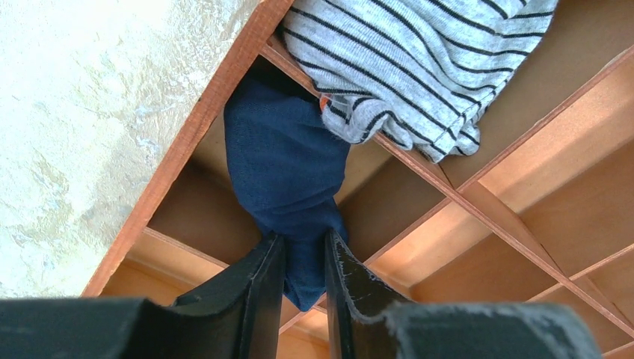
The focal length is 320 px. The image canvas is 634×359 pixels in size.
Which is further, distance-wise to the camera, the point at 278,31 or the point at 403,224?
the point at 403,224

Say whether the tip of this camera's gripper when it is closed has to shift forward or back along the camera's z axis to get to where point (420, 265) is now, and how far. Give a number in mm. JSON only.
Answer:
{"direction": "forward", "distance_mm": 60}

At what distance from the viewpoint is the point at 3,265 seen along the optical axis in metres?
0.20

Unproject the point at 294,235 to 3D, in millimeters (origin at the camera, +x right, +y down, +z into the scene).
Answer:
(-11, 21, 126)

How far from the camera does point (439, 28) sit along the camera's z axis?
0.08 meters

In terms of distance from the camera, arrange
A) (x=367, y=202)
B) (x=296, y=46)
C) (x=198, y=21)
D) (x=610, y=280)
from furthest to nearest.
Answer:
(x=610, y=280) > (x=367, y=202) > (x=198, y=21) > (x=296, y=46)

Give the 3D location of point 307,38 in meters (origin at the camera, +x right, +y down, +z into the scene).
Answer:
(-0.004, -0.038, 0.085)

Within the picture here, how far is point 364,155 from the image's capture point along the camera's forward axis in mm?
160

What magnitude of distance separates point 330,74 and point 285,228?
6.2 cm

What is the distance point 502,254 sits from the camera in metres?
0.18

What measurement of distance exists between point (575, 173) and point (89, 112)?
24.6 centimetres

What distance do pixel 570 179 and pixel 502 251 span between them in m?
0.05

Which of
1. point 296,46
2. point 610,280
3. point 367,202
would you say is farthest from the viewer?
point 610,280

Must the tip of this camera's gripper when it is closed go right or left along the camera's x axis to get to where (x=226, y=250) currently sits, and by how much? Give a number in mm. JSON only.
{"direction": "left", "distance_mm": 35}

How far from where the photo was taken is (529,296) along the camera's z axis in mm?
159

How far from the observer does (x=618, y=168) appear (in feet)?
0.52

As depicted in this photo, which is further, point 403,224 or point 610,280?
point 610,280

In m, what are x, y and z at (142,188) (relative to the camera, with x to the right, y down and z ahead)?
(-0.096, 0.004, 0.171)

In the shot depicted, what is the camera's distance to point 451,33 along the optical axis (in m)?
0.09

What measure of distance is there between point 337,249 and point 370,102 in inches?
2.05

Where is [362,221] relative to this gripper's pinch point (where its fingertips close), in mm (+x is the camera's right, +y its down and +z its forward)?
(27, -5, 3)

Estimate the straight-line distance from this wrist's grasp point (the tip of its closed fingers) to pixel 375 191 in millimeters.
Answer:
39

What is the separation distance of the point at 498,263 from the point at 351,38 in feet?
0.52

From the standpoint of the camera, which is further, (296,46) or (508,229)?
(508,229)

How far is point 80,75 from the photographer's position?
0.449 ft

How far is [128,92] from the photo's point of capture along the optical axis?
141 mm

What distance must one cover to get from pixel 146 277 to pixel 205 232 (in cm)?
8.9
